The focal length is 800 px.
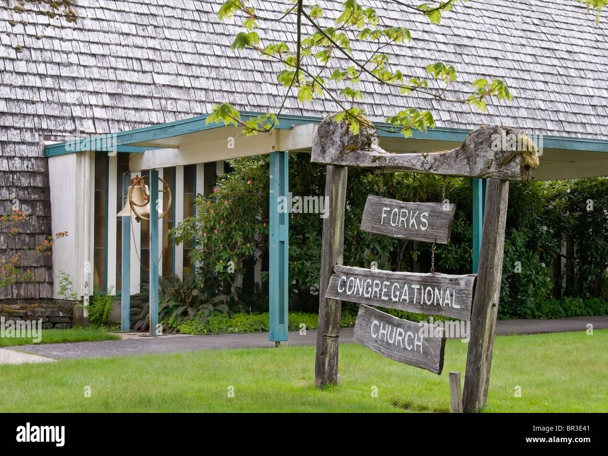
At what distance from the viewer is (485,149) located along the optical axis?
5747mm

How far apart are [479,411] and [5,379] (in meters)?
4.35

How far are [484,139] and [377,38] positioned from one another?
110 centimetres

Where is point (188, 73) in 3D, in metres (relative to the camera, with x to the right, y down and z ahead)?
(-2.05, -2.74, 14.27)

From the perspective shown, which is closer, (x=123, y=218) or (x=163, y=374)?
(x=163, y=374)

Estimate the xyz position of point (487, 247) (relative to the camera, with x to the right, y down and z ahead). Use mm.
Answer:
(1320, 138, 5794)

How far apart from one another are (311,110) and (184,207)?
9.77 ft

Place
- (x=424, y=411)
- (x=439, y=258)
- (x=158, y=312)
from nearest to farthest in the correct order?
(x=424, y=411), (x=158, y=312), (x=439, y=258)

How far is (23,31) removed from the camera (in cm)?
1339

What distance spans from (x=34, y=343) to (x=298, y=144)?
14.3 ft

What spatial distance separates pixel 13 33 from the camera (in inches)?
524

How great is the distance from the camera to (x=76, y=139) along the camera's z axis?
12239mm

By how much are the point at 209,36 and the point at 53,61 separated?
3025 mm

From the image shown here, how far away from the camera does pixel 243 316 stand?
12.4m

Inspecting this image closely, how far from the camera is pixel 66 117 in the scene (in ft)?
42.6

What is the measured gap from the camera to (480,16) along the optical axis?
61.7ft

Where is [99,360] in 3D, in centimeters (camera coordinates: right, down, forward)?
(-219, 142, 863)

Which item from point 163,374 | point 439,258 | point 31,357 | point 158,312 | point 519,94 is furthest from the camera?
point 519,94

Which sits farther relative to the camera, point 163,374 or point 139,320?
point 139,320

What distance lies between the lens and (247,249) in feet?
40.3

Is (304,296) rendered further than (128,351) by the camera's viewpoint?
Yes

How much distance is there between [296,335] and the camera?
11484 millimetres

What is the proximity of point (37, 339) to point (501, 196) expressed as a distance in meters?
7.09
